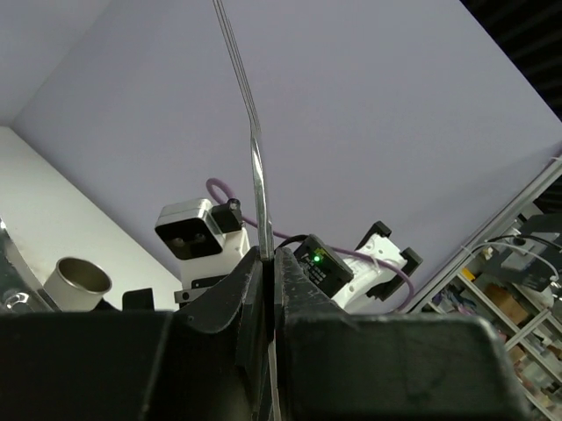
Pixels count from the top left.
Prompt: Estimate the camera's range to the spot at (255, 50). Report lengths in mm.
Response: 769 mm

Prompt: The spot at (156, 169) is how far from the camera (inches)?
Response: 32.9 in

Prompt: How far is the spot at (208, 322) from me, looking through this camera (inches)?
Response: 2.7 in

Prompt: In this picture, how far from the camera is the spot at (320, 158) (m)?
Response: 0.796 m

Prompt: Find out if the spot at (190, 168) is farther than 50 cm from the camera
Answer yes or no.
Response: Yes

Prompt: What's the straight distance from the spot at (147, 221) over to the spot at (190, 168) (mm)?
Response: 172 mm

